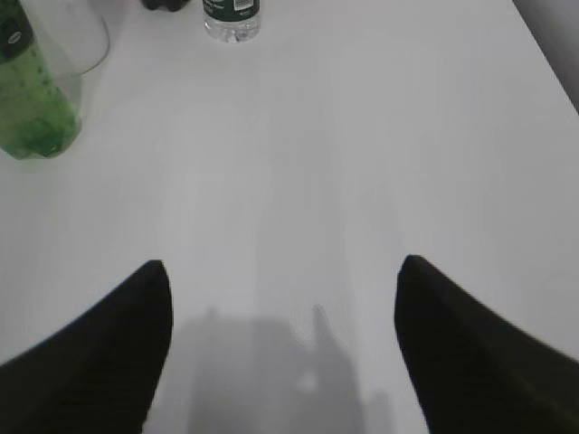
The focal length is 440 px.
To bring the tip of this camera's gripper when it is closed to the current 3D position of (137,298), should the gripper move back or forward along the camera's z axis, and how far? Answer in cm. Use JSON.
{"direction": "back", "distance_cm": 2.6}

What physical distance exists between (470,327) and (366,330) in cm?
19.8

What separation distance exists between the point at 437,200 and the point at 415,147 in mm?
54

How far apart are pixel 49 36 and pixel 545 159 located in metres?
0.411

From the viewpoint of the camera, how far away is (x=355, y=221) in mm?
320

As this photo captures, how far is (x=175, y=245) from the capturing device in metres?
0.302

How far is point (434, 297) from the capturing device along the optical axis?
0.314ft

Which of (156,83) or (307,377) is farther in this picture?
(156,83)

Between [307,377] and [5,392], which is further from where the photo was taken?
[307,377]

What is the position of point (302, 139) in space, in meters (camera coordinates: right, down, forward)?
(0.009, -0.050, 0.365)

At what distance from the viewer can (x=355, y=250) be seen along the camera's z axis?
306mm

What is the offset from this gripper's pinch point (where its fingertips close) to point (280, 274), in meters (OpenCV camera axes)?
(-0.006, 0.023, 0.172)

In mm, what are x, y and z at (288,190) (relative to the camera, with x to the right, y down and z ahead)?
(-3, -8, 334)

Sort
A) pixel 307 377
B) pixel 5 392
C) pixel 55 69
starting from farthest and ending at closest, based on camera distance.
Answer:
pixel 55 69
pixel 307 377
pixel 5 392

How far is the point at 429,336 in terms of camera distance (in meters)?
0.099

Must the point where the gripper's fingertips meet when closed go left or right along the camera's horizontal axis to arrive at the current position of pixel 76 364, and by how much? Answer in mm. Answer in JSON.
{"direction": "left", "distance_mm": 34}

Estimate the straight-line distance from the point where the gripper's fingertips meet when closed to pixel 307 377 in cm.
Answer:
15.5

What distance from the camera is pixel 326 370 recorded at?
0.259m

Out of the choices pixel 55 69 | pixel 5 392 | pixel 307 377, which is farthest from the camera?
pixel 55 69

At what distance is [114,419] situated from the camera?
8.4 cm

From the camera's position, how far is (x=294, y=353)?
0.263 m

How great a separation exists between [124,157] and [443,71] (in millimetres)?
299

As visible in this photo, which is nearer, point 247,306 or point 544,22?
point 247,306

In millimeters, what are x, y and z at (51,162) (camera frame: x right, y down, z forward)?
(-183, -29, 340)

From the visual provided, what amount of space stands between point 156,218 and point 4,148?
12.7 cm

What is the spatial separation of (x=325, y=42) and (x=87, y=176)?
10.13 inches

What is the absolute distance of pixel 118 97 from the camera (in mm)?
385
